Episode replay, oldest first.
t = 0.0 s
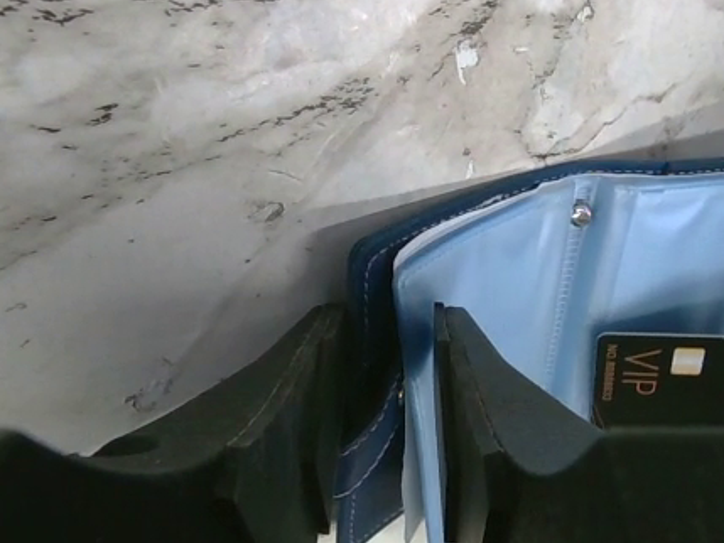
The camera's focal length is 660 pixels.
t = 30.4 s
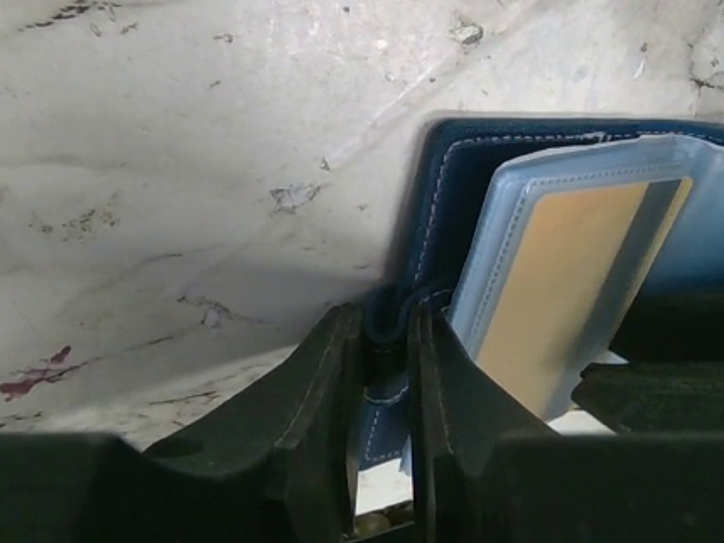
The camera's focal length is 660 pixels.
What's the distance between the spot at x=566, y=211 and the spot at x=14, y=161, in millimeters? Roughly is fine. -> 106 millimeters
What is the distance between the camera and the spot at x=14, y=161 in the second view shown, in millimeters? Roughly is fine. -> 103 millimeters
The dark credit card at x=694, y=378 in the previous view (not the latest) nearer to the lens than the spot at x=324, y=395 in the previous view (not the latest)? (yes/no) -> no
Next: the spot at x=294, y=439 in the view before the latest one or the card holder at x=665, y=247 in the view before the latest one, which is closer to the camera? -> the spot at x=294, y=439 in the view before the latest one
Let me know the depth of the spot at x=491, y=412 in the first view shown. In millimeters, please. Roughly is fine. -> 85 millimeters
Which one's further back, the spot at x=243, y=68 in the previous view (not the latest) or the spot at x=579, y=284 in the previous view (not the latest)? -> the spot at x=579, y=284 in the previous view (not the latest)
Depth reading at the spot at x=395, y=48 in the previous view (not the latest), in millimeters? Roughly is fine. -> 126 millimeters
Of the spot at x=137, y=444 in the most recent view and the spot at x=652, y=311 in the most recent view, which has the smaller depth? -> the spot at x=137, y=444 in the most recent view
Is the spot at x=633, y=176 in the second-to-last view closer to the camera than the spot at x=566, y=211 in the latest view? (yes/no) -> no
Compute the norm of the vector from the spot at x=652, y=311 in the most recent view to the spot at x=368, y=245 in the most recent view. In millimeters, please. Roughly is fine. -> 91 millimeters
